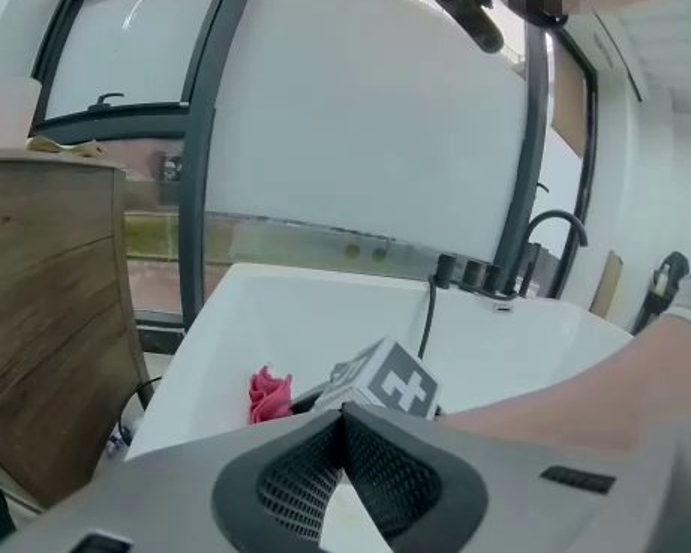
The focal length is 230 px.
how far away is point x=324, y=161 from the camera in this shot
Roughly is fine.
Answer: approx. 82 cm
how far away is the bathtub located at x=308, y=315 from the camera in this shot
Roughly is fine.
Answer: approx. 41 cm
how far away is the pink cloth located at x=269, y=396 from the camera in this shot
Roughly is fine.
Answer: approx. 22 cm
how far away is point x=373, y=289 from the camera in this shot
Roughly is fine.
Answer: approx. 45 cm
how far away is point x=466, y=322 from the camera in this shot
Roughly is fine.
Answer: approx. 55 cm
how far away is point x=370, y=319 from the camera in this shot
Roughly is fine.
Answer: approx. 45 cm
